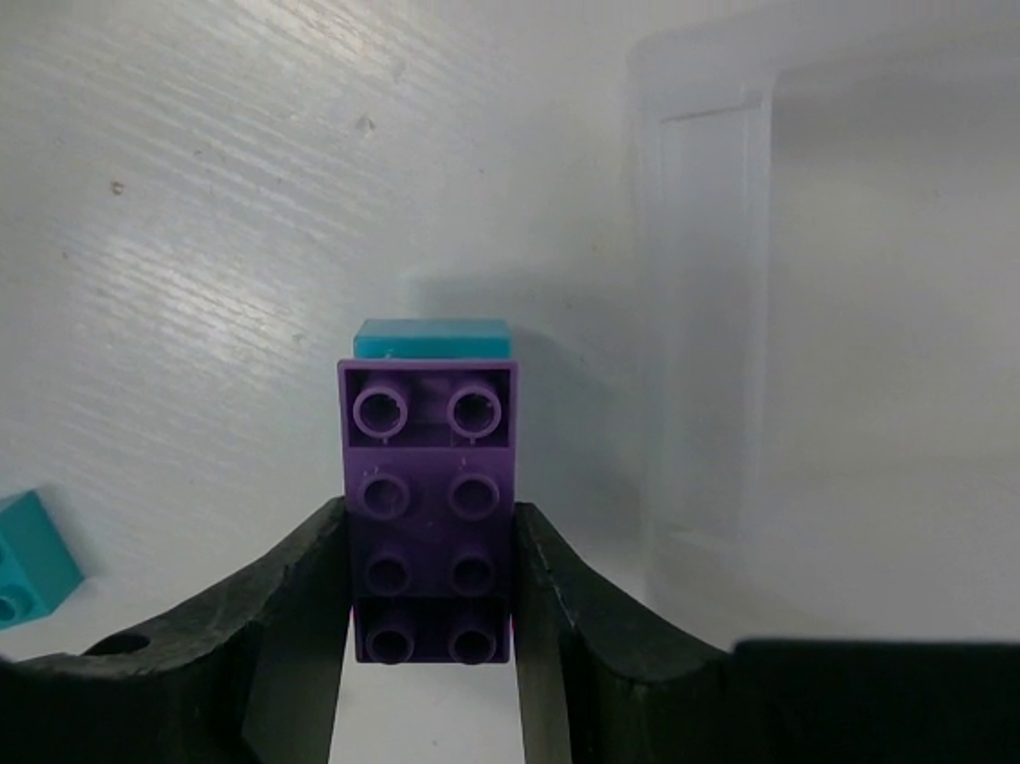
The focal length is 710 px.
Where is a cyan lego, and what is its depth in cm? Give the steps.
Position in the image: (431, 337)
Edge pixels: (354, 339), (510, 339)
Apparent size = 510 - 354 = 156 px
Real size ~ 3.0 cm
Depth = focal length * real size / apparent size = 710 * 3.0 / 156 = 13.7 cm
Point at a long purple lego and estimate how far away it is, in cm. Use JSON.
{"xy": [428, 487], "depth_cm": 13.5}
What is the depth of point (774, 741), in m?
0.032
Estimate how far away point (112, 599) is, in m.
0.208
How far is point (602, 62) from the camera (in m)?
0.158
